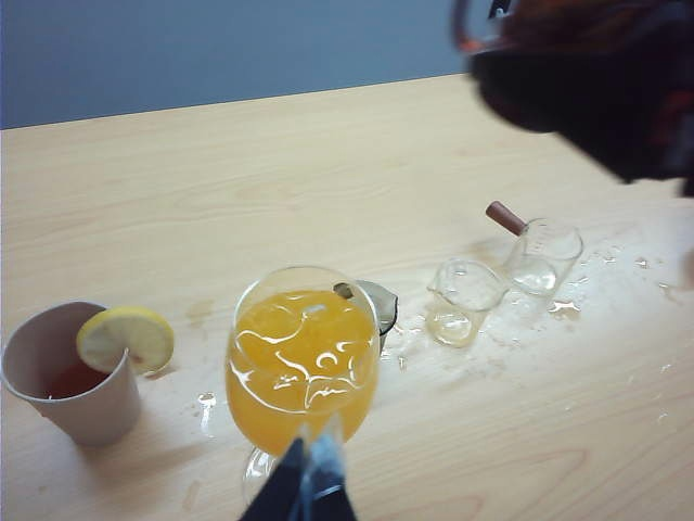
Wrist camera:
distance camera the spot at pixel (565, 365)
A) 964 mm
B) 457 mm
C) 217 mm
B
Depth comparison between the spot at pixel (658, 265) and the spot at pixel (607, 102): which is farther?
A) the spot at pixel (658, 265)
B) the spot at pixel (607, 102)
A
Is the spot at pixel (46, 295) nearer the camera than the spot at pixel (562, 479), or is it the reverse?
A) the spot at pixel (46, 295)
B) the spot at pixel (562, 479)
B
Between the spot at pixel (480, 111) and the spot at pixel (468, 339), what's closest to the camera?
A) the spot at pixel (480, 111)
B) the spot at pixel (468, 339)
B
